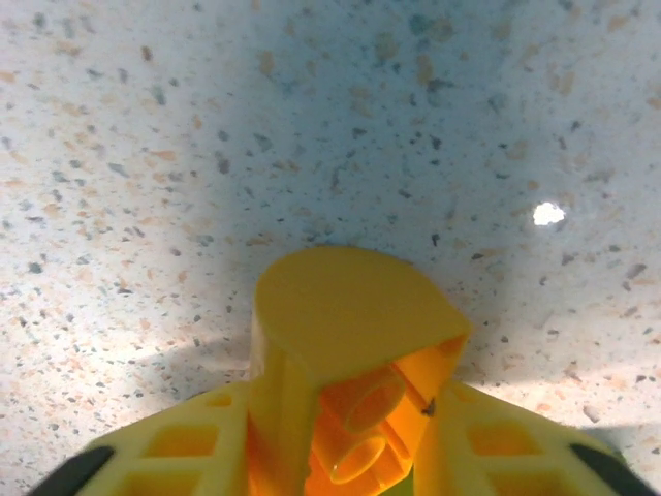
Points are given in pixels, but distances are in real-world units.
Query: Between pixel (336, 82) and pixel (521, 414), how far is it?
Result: ~6.6 centimetres
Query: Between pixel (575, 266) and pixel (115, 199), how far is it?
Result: ~9.6 centimetres
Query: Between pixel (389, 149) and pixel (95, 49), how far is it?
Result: ~5.6 centimetres
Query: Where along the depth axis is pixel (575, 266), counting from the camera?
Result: ~7.7 centimetres
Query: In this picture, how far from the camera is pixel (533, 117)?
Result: ~6.5 centimetres
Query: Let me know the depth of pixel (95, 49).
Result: ~7.2 centimetres
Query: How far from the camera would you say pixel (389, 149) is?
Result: ~7.2 centimetres
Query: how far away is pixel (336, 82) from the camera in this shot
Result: ~6.8 centimetres
